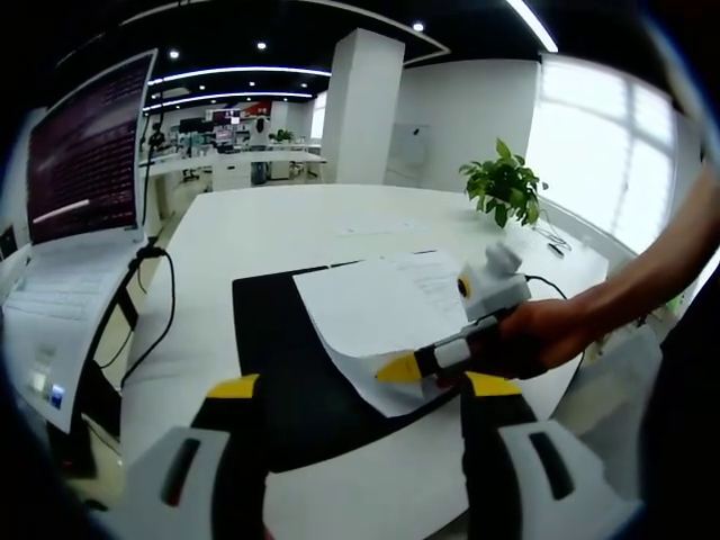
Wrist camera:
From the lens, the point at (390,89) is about 240.9 centimeters away.
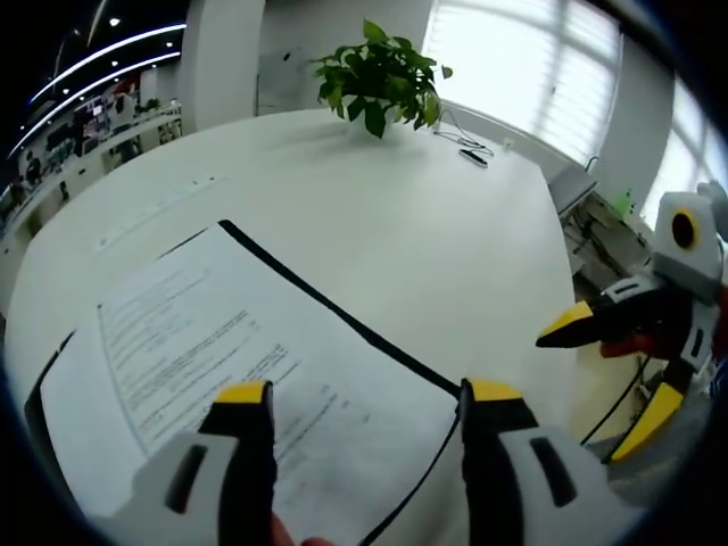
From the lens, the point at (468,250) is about 28.8 centimeters away.
